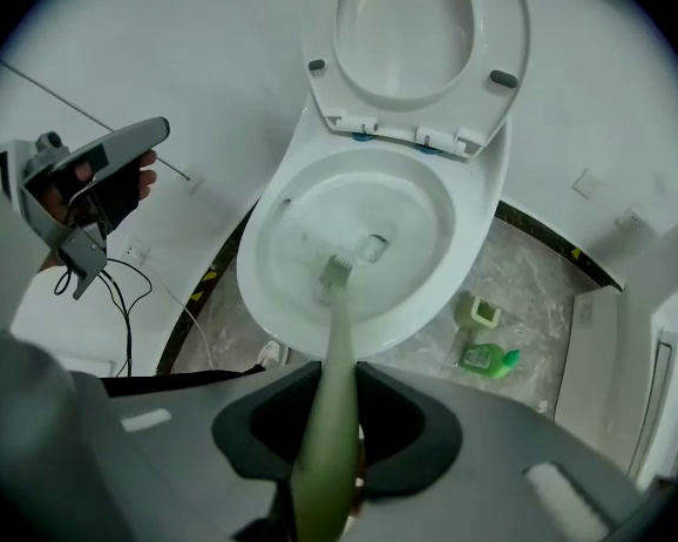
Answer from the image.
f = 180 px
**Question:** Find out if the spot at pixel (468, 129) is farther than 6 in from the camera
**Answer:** Yes.

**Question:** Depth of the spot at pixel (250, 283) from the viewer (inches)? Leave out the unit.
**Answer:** 9.8

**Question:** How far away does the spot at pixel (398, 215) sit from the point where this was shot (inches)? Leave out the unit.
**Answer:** 14.8

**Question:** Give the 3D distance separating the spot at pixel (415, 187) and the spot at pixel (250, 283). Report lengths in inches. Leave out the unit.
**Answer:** 13.8

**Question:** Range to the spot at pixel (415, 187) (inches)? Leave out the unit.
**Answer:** 12.7

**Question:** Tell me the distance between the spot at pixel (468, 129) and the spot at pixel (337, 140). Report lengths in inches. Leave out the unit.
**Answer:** 10.3

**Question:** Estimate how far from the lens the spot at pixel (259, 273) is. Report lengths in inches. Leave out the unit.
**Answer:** 10.6

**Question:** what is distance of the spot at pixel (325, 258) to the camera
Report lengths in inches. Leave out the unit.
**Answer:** 15.3

